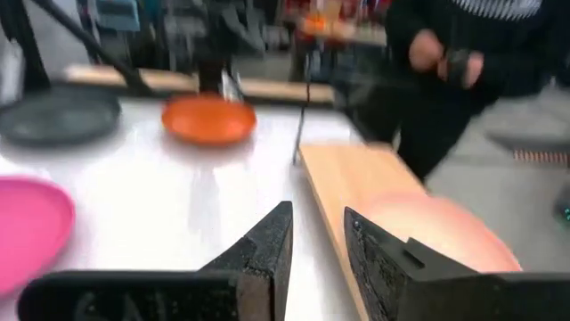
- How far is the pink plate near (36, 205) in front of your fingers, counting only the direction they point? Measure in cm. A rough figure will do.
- 22 cm
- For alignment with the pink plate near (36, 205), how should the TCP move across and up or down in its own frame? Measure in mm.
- 326 mm left; 122 mm down
